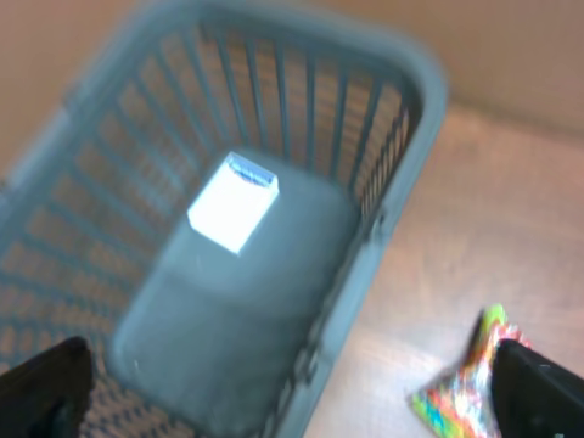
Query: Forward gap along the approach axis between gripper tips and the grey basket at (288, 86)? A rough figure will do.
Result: About 35 centimetres
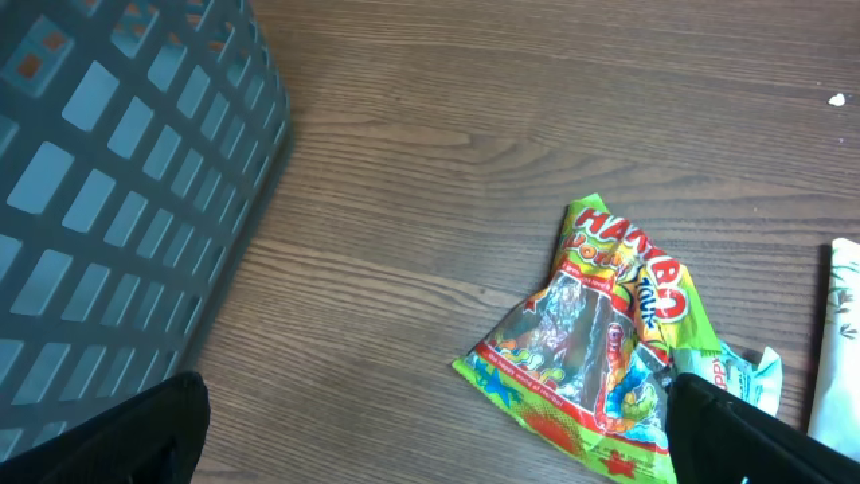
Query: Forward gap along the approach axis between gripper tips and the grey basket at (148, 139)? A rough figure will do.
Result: About 13 centimetres
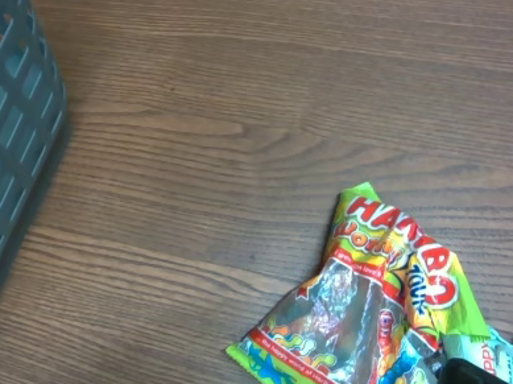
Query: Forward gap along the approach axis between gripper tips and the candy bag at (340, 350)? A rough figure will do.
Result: About 14 centimetres
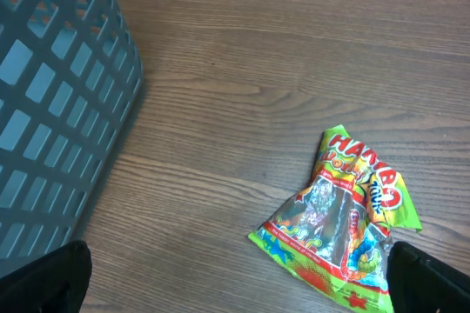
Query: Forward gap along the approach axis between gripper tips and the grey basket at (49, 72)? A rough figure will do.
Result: About 13 centimetres
